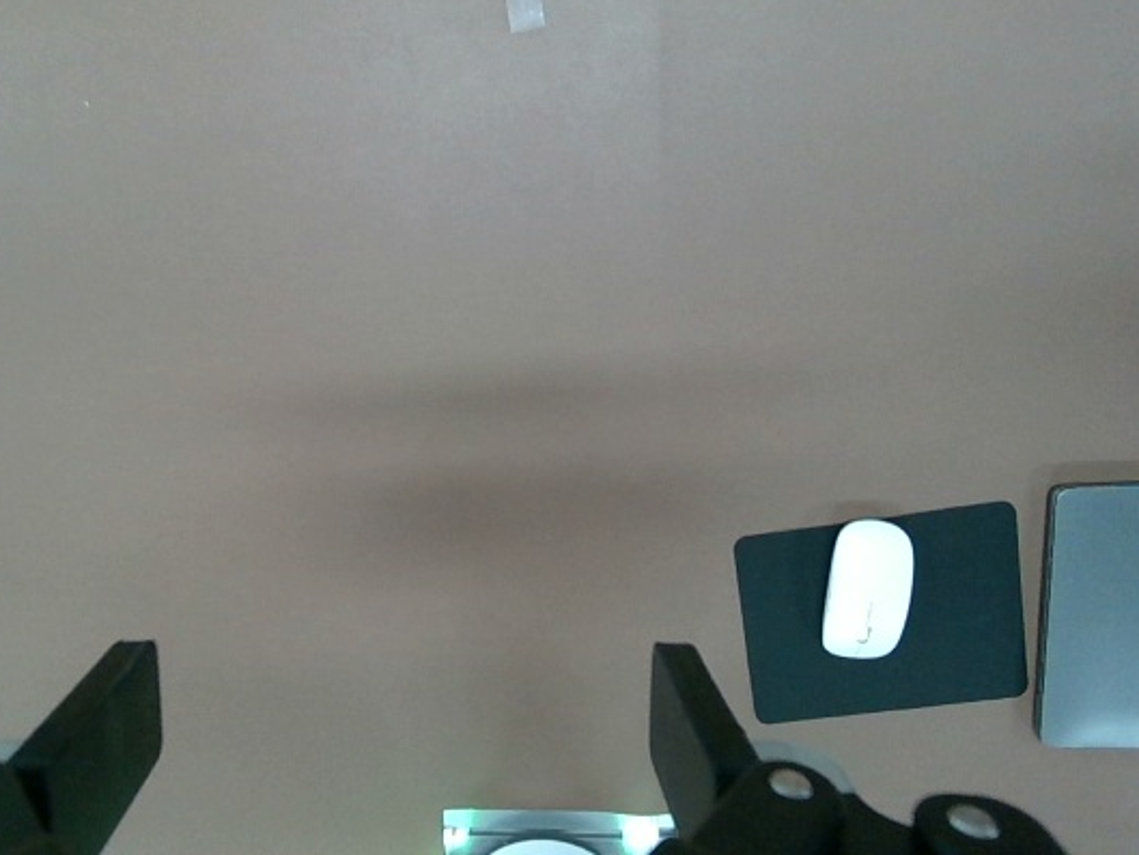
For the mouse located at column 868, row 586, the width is 6.4 cm.
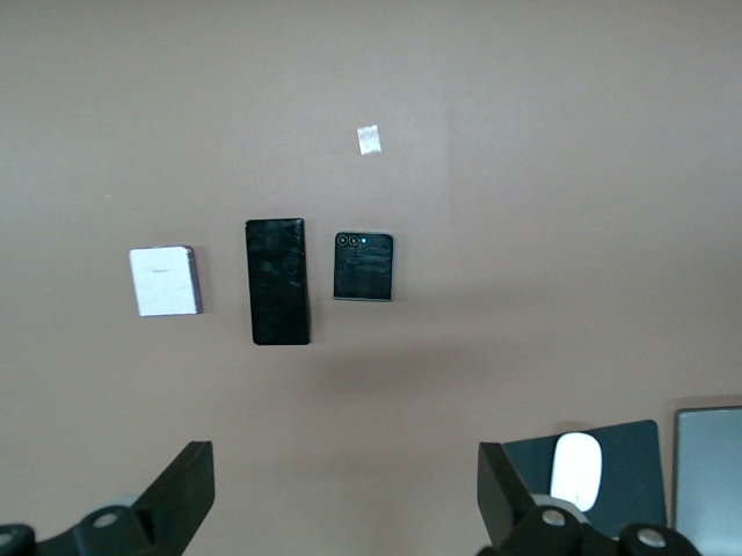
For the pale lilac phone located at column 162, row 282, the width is 8.0 cm.
